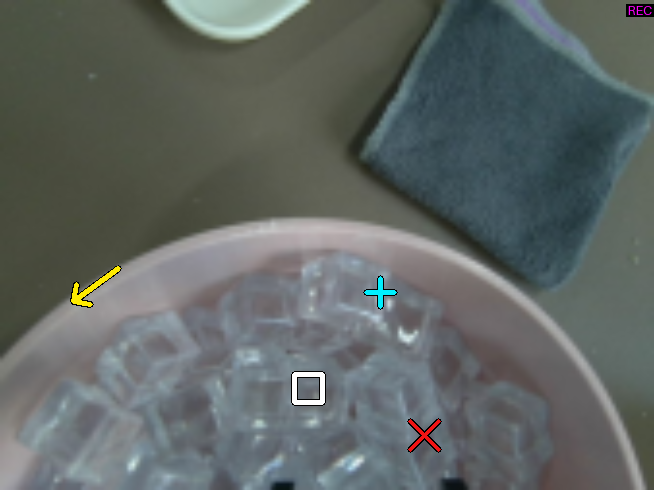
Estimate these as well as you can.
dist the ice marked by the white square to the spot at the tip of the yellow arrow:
0.077 meters
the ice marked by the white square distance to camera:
0.157 meters
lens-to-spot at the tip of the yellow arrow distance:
0.118 meters
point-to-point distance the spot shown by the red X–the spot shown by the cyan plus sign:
0.050 meters
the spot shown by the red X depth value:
0.156 meters
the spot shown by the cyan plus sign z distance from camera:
0.154 meters
